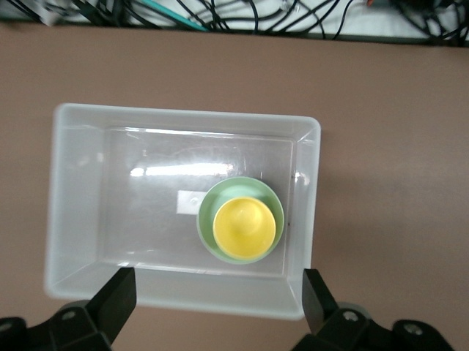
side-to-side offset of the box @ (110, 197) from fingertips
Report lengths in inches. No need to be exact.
left 7 inches
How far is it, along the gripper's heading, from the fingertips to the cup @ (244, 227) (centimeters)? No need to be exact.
approx. 20 centimeters
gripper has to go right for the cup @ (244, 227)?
yes
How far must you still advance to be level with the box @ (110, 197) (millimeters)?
approx. 276 millimeters
